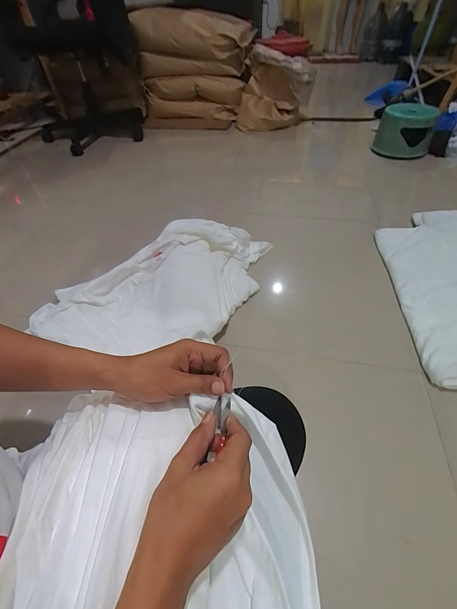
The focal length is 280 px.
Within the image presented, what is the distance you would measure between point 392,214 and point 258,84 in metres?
1.041

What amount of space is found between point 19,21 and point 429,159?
6.682ft

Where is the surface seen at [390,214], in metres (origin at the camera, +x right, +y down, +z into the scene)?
(0.884, -0.492, 1.557)

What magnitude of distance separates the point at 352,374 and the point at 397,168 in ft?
4.176

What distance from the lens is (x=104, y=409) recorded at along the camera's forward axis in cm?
37.3

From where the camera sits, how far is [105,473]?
30.9cm

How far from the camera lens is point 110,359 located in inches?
13.92

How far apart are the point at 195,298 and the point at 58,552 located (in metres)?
0.496

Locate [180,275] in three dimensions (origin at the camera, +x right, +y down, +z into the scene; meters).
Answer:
(-0.122, -0.074, 0.731)

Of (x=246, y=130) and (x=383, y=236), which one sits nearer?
(x=383, y=236)

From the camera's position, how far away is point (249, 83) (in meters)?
1.605

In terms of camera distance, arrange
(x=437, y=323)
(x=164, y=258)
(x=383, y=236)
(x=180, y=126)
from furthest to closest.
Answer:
(x=180, y=126) → (x=383, y=236) → (x=164, y=258) → (x=437, y=323)

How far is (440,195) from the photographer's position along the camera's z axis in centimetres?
141.4

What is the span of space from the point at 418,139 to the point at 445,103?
36.3 centimetres

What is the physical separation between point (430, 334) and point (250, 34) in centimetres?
177.0

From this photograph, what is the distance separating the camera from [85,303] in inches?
27.45

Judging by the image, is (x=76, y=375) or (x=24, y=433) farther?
(x=24, y=433)

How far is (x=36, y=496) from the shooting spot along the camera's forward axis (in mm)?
284

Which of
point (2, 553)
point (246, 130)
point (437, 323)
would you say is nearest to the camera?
point (2, 553)

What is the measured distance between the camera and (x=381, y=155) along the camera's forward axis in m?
1.391

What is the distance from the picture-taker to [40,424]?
560mm

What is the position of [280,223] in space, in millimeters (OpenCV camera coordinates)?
(198, -308, 1088)
